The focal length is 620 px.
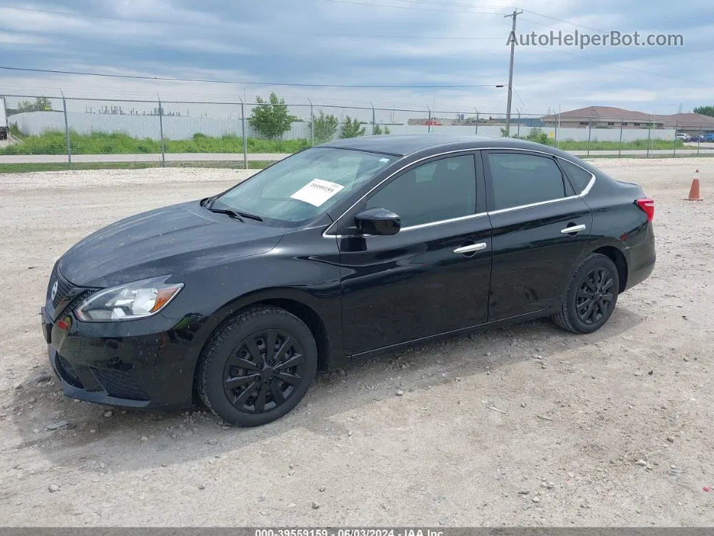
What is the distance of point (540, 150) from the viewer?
508 cm

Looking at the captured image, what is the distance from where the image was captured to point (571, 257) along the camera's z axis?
16.4ft

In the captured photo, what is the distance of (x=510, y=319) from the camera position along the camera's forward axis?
15.8 feet

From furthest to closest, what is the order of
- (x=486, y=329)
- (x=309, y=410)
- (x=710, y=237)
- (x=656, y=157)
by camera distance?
(x=656, y=157), (x=710, y=237), (x=486, y=329), (x=309, y=410)

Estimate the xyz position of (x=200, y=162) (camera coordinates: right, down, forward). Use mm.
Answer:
(-5555, -3735, 22142)

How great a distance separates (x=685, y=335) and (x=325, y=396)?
129 inches

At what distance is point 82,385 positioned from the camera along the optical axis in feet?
11.5

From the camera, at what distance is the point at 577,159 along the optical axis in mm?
5326

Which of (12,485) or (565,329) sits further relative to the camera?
(565,329)

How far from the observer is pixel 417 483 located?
322 centimetres

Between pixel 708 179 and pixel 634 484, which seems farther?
pixel 708 179

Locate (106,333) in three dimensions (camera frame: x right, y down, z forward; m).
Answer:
(-1.32, 0.35, 3.30)

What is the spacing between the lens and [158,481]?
10.5ft

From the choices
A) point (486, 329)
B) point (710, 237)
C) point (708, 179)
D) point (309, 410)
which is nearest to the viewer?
point (309, 410)

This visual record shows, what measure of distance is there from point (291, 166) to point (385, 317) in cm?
158

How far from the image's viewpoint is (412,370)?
4.60 metres

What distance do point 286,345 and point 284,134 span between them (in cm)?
2667

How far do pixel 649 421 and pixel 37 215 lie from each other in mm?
9632

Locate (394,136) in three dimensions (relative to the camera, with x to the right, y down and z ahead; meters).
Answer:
(0.30, -1.05, 5.01)

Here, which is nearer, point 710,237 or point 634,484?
point 634,484

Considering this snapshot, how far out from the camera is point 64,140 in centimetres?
2605

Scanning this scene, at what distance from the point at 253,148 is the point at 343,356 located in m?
26.8

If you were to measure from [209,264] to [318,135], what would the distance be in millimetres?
22656
